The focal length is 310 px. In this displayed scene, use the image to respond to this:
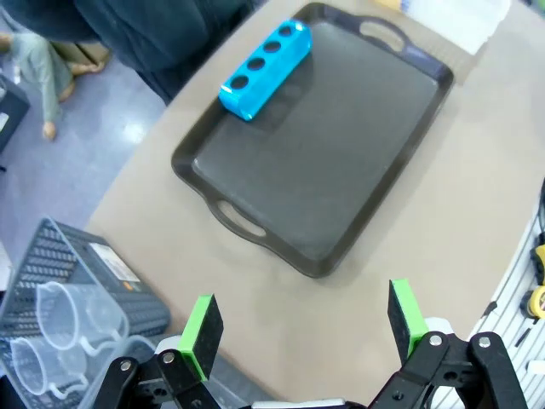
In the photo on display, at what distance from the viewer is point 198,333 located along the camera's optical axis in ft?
0.361

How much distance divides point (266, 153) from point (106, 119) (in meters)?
1.649

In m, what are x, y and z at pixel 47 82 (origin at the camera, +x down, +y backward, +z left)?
(-0.835, -1.511, 1.492)

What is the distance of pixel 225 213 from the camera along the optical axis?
0.438 m

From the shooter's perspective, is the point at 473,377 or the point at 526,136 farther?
the point at 526,136

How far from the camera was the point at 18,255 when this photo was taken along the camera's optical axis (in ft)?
5.250

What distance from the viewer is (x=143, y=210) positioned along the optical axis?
18.40 inches

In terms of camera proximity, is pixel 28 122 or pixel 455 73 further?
pixel 28 122

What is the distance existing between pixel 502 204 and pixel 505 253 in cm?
7.4

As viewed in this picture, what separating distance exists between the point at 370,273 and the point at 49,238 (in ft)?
1.548

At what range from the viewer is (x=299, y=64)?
0.466m

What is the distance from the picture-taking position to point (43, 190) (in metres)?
1.652

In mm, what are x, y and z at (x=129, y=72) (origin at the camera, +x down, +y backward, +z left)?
(-889, -1713, 937)

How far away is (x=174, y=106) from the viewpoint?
1.623 ft

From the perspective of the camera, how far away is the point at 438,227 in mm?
390

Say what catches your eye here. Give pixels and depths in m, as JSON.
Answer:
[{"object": "worktop", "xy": [477, 170], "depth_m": 0.393}]

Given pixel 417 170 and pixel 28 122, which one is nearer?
pixel 417 170

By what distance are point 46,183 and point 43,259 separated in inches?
68.19
